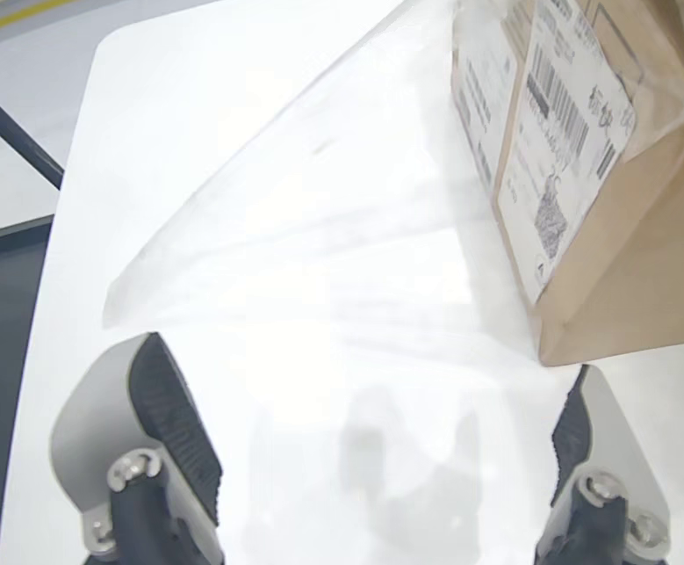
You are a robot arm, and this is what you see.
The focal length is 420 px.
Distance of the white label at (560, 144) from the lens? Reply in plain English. About 16.2 centimetres from the camera.
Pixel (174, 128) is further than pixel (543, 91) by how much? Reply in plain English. Estimated 21.9 centimetres.
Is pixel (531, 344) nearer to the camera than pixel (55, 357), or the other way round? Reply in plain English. Pixel (531, 344), it seems.
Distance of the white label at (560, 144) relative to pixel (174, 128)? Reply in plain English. About 33.3 centimetres apart.
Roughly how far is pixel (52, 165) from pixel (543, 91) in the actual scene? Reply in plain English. Just about 64.4 centimetres.
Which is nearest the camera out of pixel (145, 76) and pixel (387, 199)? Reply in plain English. Looks like pixel (387, 199).
